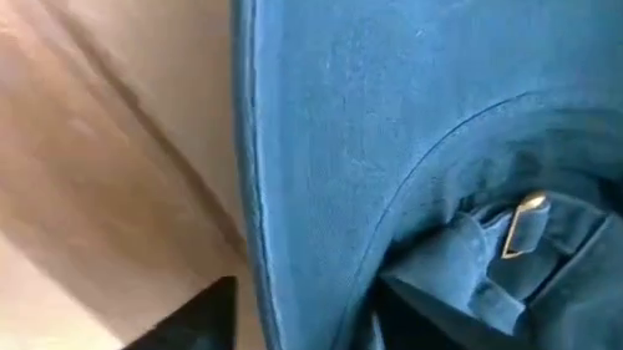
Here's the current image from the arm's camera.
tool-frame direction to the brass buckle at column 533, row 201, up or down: Up.
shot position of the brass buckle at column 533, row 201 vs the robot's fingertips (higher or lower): Higher.
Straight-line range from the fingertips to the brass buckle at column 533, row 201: 71 mm.
